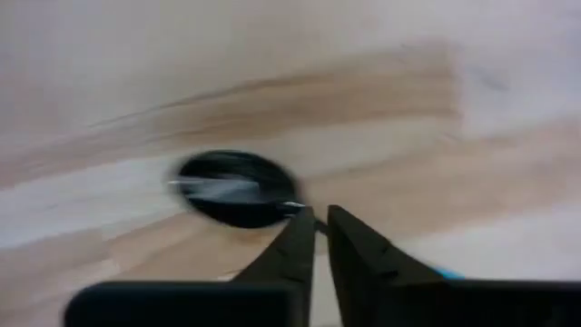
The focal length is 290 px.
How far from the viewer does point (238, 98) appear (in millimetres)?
113

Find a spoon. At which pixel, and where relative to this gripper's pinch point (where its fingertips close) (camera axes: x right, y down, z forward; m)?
[235,189], offset (-0.035, -0.009, 0.015)

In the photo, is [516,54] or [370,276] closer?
[370,276]

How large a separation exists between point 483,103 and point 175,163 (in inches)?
4.98

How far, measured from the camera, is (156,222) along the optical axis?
0.13 metres

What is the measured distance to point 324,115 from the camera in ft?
0.38

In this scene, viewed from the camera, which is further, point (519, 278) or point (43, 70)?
point (519, 278)

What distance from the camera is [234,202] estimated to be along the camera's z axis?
126mm

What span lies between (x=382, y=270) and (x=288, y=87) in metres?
0.07

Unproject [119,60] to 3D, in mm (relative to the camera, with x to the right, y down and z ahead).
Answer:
(-65, -39, 108)

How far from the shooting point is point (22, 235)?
13.6cm

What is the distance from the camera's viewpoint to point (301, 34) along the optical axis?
0.10 metres

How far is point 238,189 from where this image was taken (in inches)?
4.91

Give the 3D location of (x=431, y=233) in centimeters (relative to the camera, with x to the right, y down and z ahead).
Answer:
(6.5, 3.1, 13.7)

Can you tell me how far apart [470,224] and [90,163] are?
0.561ft

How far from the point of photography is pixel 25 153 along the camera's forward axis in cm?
12.1
